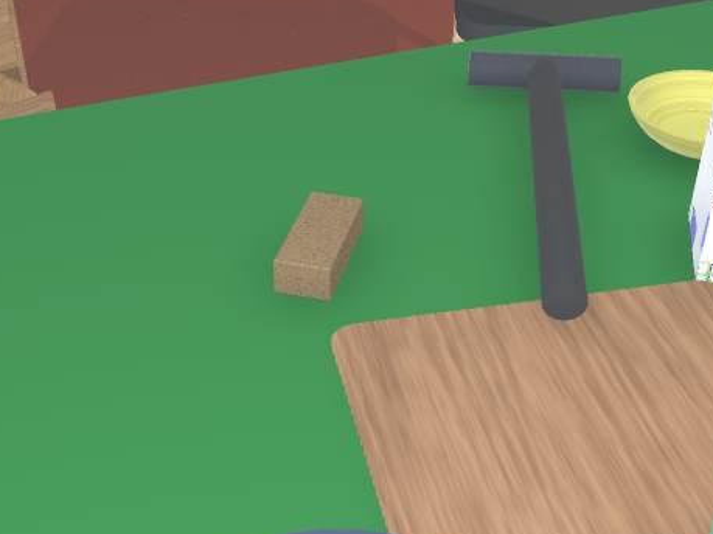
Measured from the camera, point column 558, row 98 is 0.765 m away.
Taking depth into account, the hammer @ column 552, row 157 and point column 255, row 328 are 0.228 m apart.
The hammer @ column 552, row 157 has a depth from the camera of 0.697 m.
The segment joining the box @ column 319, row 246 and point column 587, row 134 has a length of 0.252 m.
